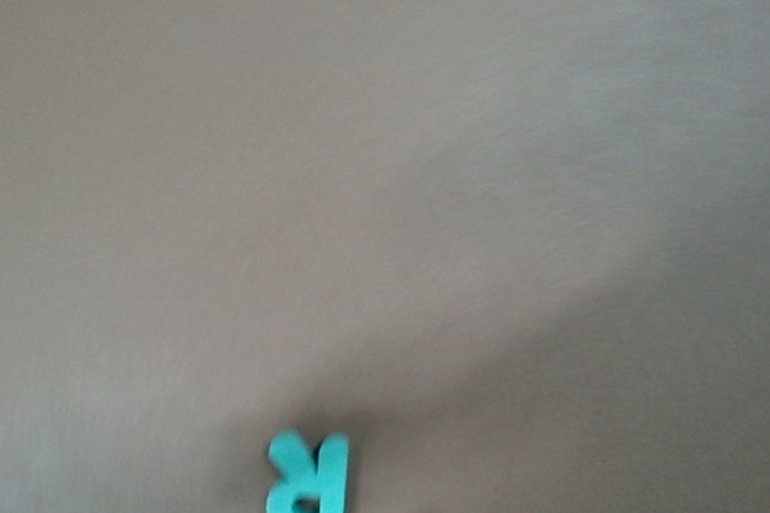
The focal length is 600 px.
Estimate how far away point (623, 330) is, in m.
0.194
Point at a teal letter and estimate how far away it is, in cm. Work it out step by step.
Location: (306, 501)
Edges: (274, 486), (345, 490)
Size in pixels = √((345 − 274)² + (490 − 486)²) = 71 px
Real size ≈ 2.3 cm
Depth = focal length × real size / size in pixels = 600 × 2.3 / 71 = 19.4 cm
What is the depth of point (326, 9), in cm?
19.4
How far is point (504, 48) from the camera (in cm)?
19.2
